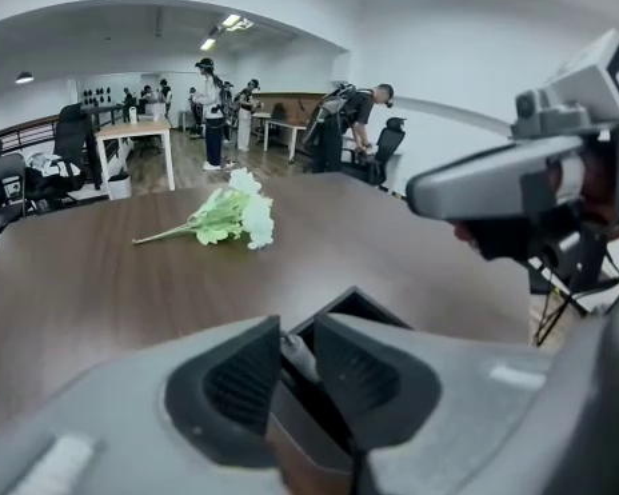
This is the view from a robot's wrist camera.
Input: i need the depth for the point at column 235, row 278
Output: 0.298m
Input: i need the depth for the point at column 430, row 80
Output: 1.894m
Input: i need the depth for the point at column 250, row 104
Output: 2.972m
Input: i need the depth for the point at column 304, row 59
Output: 3.042m
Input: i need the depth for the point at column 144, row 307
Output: 0.219m
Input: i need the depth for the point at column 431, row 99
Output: 2.012m
